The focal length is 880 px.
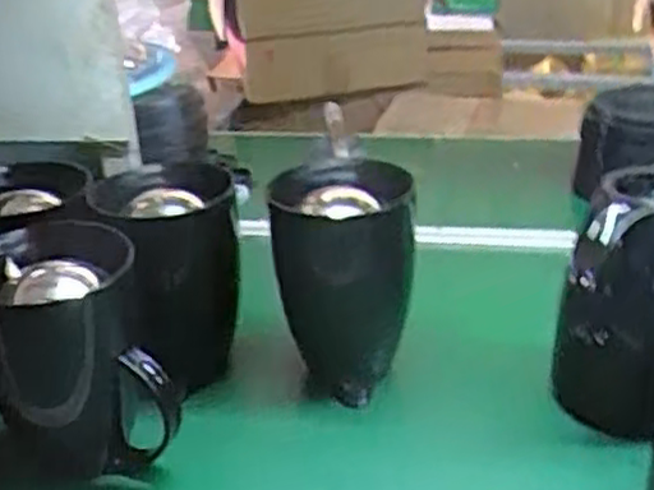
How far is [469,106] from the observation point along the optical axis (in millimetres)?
1874

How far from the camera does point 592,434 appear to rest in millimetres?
742

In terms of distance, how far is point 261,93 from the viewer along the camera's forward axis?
2151mm

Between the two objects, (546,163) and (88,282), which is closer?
(88,282)

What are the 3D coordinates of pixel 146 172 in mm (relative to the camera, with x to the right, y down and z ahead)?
(-168, -67, 812)

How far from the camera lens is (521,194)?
1.490 metres

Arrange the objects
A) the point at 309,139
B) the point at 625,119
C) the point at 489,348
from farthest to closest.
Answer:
the point at 309,139
the point at 625,119
the point at 489,348

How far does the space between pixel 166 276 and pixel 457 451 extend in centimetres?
28.8

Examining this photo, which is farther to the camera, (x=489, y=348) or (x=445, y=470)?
(x=489, y=348)

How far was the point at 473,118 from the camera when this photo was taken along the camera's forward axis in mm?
1898

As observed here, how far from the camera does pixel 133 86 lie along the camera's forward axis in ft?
4.094

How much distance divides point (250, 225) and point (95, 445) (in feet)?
1.377

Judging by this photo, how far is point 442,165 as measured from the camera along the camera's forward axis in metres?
1.441

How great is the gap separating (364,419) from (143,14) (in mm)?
794

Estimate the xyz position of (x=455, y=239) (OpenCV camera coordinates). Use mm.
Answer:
(151, -7, 1034)

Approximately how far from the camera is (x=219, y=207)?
2.426ft

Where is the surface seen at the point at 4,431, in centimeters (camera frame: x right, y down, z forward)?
(-26.6, 15.4, 71.7)

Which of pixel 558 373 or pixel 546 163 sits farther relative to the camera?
pixel 546 163

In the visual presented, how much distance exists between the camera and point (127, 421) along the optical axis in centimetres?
71.5

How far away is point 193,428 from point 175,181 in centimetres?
22.8

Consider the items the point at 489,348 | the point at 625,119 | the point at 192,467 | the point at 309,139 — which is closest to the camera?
the point at 192,467

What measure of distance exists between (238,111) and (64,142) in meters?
0.994

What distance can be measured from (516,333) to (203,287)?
310mm
